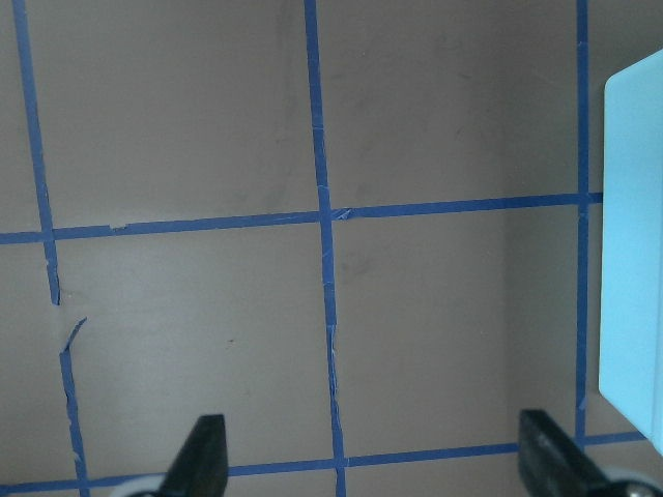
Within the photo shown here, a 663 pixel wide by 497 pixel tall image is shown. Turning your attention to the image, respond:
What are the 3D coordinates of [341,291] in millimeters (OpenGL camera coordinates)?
(3, -43, -441)

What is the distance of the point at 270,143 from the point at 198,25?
0.374ft

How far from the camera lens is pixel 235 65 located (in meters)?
0.41

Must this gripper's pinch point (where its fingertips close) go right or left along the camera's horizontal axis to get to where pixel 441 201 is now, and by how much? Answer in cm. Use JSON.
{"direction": "right", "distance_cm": 8.3}

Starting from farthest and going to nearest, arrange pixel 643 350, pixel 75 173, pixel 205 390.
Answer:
pixel 205 390 → pixel 75 173 → pixel 643 350

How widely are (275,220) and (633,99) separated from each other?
313 millimetres

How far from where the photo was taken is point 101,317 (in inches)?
17.11

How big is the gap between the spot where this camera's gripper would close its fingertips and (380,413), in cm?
31.8

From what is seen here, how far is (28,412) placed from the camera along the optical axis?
0.44 meters

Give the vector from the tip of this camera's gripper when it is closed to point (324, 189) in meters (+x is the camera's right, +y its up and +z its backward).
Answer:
(-0.022, 0.109, -0.268)

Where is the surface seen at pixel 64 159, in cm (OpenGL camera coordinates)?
(-23.7, 7.4, -41.4)

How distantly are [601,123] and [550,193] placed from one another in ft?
0.25

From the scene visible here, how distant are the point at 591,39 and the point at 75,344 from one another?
0.54 meters

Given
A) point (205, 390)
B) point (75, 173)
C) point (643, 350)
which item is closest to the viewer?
point (643, 350)

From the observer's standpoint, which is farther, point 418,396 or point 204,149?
point 418,396

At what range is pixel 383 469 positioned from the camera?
46.8cm

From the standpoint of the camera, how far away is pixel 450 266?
1.451 ft

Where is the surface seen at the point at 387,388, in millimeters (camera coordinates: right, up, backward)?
(48, -137, -456)

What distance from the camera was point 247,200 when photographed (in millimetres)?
426

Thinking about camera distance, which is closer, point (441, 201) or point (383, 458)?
point (441, 201)

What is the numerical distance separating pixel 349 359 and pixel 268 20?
31.0 cm

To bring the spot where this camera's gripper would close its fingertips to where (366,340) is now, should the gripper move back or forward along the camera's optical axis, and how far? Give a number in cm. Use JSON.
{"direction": "forward", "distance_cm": 28.9}

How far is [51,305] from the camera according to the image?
431 millimetres

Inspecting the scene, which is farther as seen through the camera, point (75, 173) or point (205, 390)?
point (205, 390)

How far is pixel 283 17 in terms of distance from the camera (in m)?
0.41

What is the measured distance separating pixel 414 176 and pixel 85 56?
30.0 centimetres

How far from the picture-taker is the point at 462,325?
1.479ft
